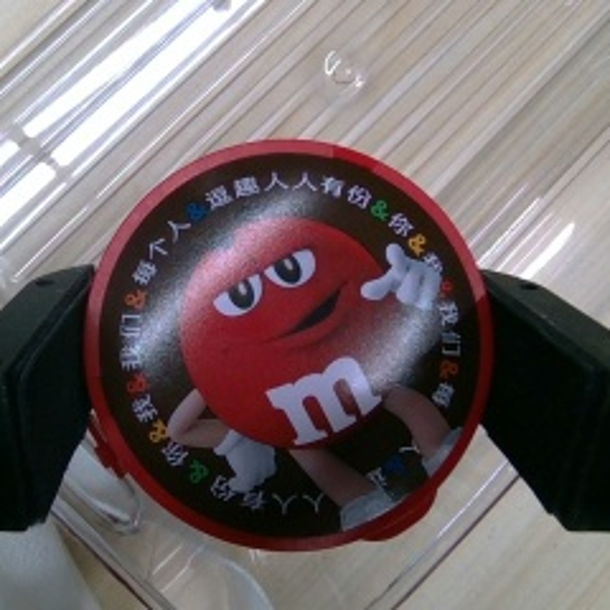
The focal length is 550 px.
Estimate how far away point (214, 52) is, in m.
0.174
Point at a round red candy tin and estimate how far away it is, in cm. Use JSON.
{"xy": [291, 318], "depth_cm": 7.8}
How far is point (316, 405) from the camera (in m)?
0.077
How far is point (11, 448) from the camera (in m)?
0.067
